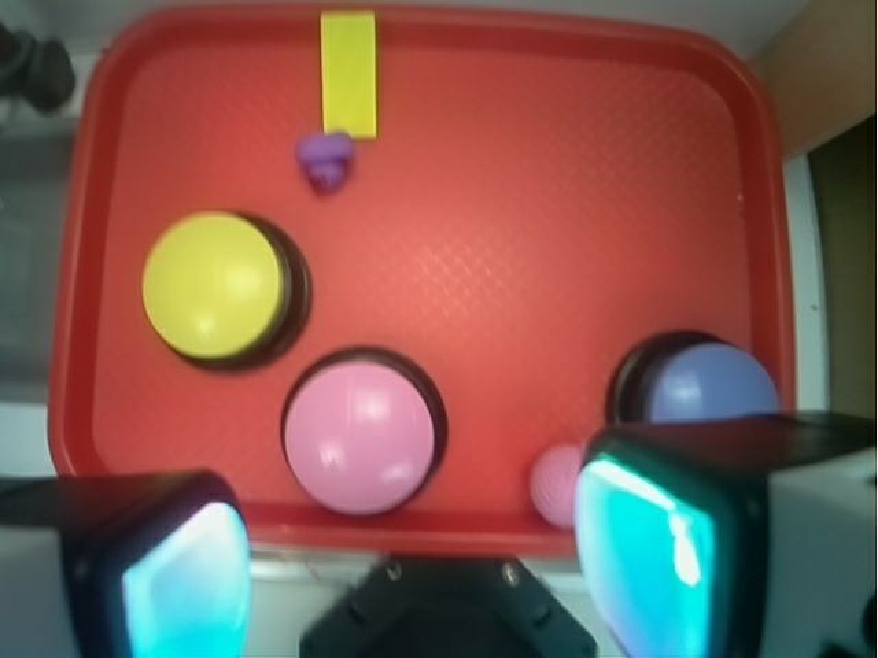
How wide do my fingers need to spread to hold the yellow button at (214, 285)? Reply in plain English.
Looks like 6.8 centimeters.
The wedge at (349, 71) — depth? Reply in plain English.
23.9 centimeters, roughly.
Between the wedge at (349, 71) and the yellow button at (214, 285), what's the distance? Reply in plain English.
Close to 13.6 centimeters.
